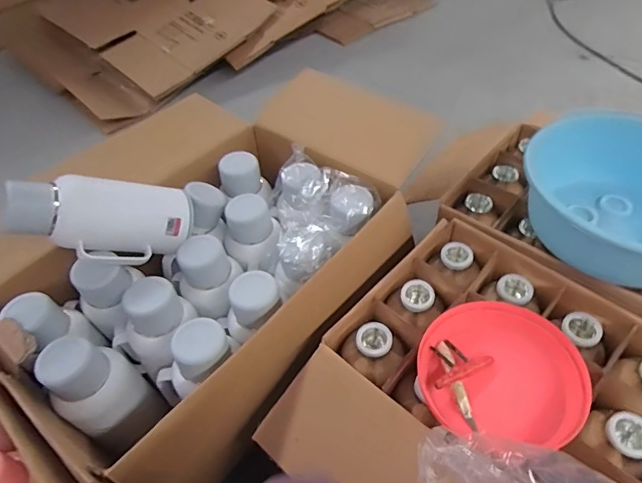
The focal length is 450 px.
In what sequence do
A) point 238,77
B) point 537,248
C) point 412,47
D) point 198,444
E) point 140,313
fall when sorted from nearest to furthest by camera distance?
1. point 198,444
2. point 140,313
3. point 537,248
4. point 238,77
5. point 412,47

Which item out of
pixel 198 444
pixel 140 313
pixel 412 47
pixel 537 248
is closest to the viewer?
pixel 198 444

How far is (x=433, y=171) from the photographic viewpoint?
1.029 m

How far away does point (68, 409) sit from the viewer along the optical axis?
28.09 inches

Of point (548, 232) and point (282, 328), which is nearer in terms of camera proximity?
point (282, 328)

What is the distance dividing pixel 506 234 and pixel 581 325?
22.1 cm

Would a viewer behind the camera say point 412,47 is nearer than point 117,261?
No

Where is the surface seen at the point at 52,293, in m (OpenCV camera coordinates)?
(-0.488, 0.095, 0.829)

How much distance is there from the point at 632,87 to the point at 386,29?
0.971 metres

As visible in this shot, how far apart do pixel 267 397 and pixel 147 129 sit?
0.667m

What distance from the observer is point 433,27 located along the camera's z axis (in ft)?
6.436

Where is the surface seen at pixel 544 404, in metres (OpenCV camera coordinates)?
(0.319, 0.233, 0.634)

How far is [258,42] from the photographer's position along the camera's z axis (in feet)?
5.538

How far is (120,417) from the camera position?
76.7 cm

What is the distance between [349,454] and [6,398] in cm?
52.5

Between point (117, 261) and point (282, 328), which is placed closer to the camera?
point (282, 328)

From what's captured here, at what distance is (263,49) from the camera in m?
1.712

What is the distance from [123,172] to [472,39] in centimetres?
156.8

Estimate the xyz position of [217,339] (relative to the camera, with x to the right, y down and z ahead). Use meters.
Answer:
(-0.162, 0.155, 0.708)

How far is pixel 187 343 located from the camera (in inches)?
27.65

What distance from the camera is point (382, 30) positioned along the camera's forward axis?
196.5cm

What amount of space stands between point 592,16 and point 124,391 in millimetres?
2211

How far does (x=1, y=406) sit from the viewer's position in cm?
68.4
